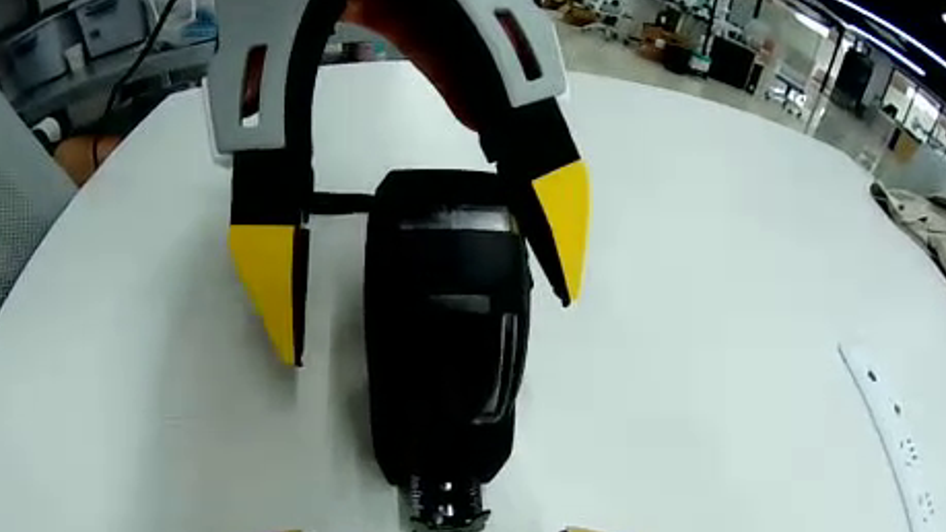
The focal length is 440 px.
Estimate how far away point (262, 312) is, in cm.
13.0
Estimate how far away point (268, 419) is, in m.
0.16
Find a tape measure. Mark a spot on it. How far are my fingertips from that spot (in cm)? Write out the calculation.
Where the fingertips would meet: pixel (449, 529), depth ≈ 12.5 cm
Tape measure: pixel (442, 337), depth ≈ 10.6 cm
Ahead = object depth − fingertip depth = 10.6 − 12.5 = -1.9 cm
Right of the fingertips ≈ -0.3 cm
Down from the fingertips ≈ -6.0 cm
Straight-line distance = √(ahead² + right² + down²) = √((-1.9)² + (-0.3)² + (-6.0)²) = 6.3 cm
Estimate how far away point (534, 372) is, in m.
0.18
